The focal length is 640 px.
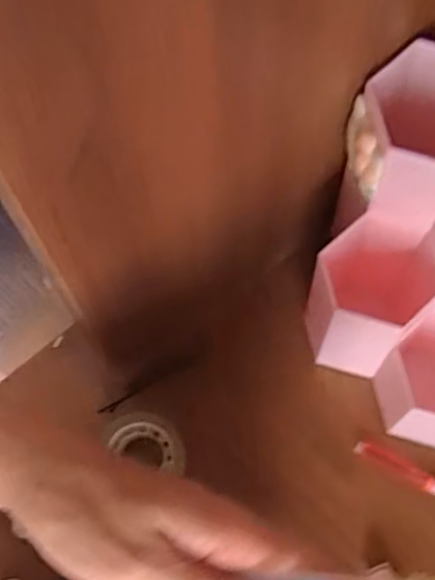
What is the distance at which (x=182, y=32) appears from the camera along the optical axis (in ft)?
0.651

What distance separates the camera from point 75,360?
364 millimetres

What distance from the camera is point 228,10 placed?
207 mm

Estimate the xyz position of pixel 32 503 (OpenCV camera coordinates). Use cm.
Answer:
(-6.3, 7.3, 21.1)

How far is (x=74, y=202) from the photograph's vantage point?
21.0 centimetres

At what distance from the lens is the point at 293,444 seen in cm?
34.4

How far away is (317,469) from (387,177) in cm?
15.4

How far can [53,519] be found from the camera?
208 millimetres

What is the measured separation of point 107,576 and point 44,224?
11.6 centimetres

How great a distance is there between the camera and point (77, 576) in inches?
8.16

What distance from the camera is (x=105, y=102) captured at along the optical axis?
19.2 centimetres

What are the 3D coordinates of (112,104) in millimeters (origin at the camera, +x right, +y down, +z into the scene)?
(-28, -48, 194)

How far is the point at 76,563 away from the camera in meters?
0.206

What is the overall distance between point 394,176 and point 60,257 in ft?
0.490

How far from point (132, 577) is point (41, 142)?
0.446 feet

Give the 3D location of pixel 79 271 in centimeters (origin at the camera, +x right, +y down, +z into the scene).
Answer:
(-4.9, -0.4, 23.8)
